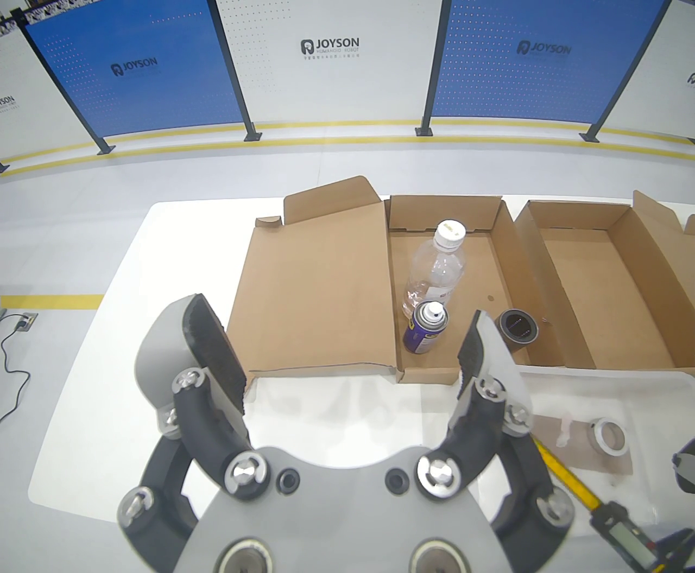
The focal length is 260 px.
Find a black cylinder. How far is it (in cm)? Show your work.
Pixel: (519, 327)
Edges: (510, 309), (526, 345)
Span in pixels = sqrt((526 - 510)**2 + (345 - 309)**2) = 39 px
True span ~ 5.1 cm
Depth = focal length * true span / span in pixels = 260 * 5.1 / 39 = 34.0 cm
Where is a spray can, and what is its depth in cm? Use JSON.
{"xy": [426, 328], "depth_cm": 31.7}
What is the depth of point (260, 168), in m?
2.00
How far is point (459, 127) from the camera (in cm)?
216.1
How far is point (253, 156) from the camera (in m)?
2.10
